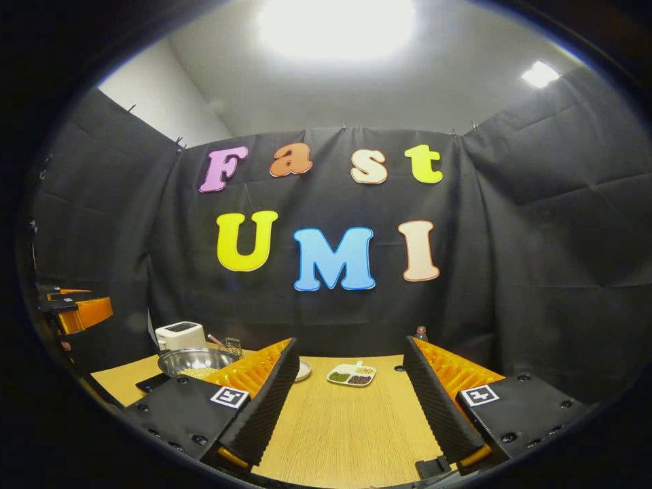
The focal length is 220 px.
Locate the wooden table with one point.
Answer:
[350,421]

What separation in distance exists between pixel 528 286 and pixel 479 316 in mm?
310

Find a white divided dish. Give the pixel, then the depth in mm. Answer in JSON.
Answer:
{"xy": [350, 374], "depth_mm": 644}

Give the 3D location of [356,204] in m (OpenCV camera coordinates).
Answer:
(0.141, -0.218, 1.009)

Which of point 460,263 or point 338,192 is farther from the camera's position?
point 338,192

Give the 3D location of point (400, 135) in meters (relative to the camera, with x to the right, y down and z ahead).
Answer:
(0.427, -0.755, 1.110)

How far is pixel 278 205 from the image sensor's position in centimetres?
105.3

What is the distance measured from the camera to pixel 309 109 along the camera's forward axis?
6.512 ft

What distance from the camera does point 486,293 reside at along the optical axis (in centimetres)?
73.6

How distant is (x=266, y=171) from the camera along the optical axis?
112.2 centimetres

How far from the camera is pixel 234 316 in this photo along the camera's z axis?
95.4 centimetres

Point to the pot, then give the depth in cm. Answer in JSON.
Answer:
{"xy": [196, 361], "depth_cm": 52.7}

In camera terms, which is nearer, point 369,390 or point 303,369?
point 369,390

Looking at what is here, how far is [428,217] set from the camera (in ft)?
3.112

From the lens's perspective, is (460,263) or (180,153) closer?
(460,263)

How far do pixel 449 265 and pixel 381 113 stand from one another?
6.481 feet

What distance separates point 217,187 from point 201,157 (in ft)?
1.148

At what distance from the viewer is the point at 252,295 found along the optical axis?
3.163 feet

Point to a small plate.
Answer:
[302,370]

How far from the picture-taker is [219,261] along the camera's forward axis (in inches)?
39.96

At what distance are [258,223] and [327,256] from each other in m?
0.390
